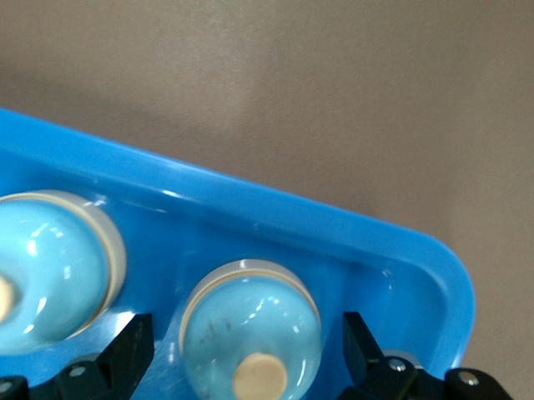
Along its own axes, the gripper should go toward the tray at (188, 220) by 1.1 in to the left and 2.0 in up.
The tray at (188, 220) appears at a camera distance of 5.9 in.
